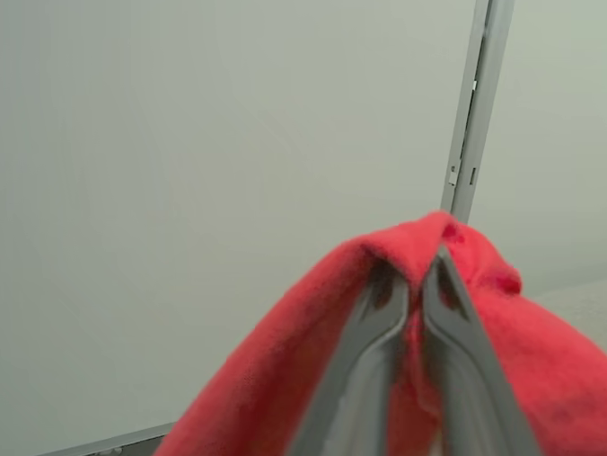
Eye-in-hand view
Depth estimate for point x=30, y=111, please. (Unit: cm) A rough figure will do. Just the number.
53
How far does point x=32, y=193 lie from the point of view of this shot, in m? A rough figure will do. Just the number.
0.56
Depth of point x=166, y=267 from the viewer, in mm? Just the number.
649
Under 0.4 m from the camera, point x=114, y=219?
no
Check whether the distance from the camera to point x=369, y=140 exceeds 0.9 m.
no
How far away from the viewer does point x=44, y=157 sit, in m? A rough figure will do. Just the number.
0.55
